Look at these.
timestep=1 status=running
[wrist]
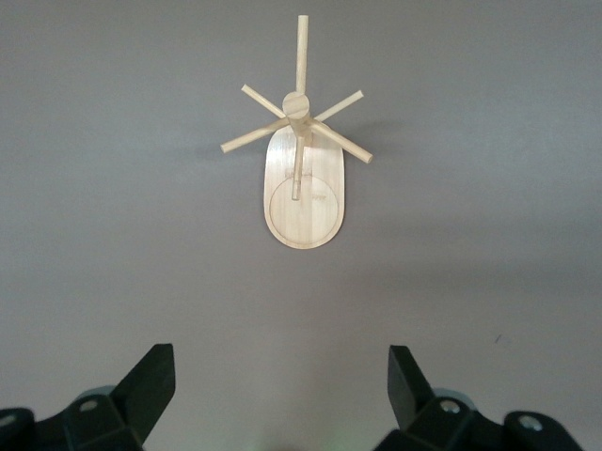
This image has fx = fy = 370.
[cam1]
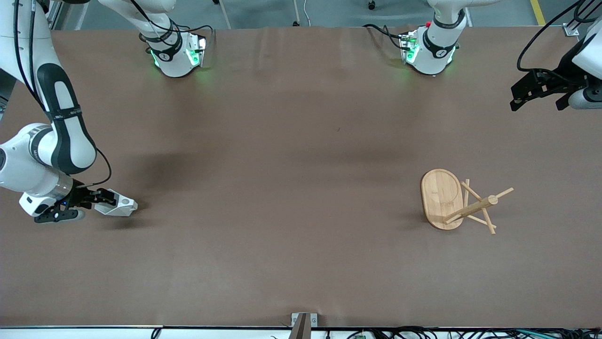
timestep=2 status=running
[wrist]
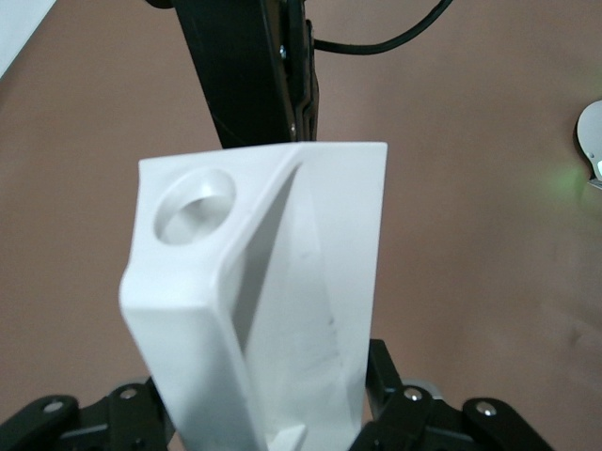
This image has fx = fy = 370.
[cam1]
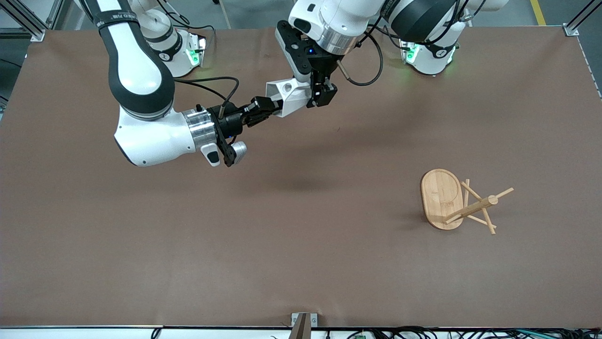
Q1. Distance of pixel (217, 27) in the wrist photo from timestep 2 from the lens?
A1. 13.9 cm.

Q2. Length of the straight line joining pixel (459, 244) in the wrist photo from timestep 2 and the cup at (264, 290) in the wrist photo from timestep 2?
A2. 57.4 cm.

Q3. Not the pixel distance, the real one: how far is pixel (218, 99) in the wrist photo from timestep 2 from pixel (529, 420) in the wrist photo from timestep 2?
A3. 67.2 cm.

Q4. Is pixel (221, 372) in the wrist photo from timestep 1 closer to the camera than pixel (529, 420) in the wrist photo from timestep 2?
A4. Nope.

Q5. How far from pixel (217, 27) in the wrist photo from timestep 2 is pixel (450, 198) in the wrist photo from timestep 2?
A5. 55.9 cm.

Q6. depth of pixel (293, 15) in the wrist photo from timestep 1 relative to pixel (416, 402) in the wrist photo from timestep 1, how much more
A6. 47.9 cm.

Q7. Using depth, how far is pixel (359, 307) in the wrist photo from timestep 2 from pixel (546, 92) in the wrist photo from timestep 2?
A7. 74.6 cm.

